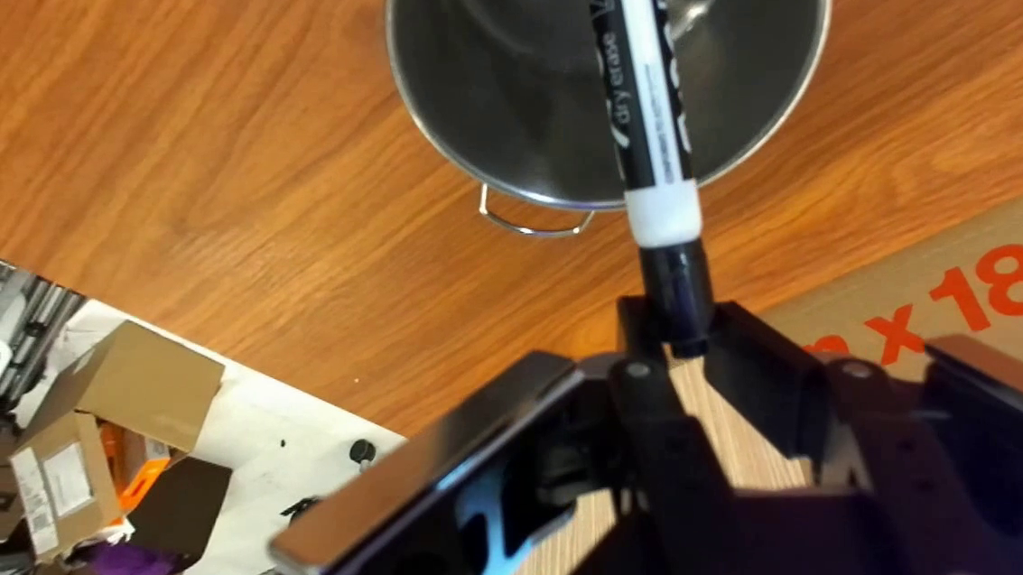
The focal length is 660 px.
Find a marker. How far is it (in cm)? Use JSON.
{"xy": [642, 94], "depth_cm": 14.3}
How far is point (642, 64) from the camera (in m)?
0.141
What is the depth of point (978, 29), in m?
0.219
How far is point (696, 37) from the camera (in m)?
0.207
